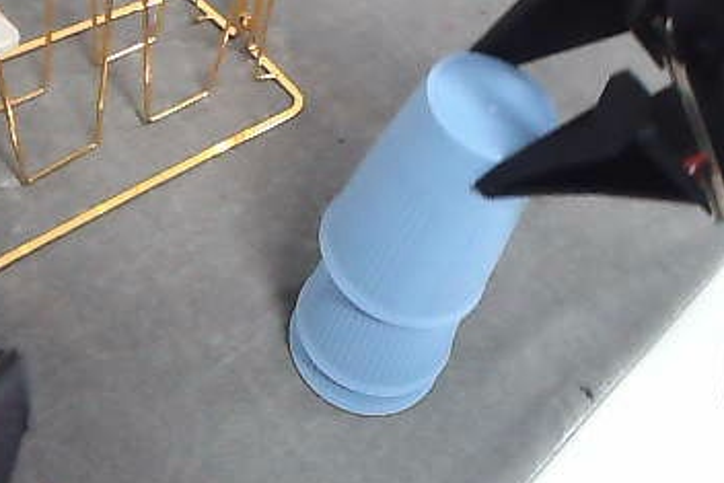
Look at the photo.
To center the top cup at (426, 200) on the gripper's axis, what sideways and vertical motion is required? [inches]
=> 0.7in right, then 3.0in down
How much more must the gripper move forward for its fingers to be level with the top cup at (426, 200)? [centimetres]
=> Roughly 22.9cm
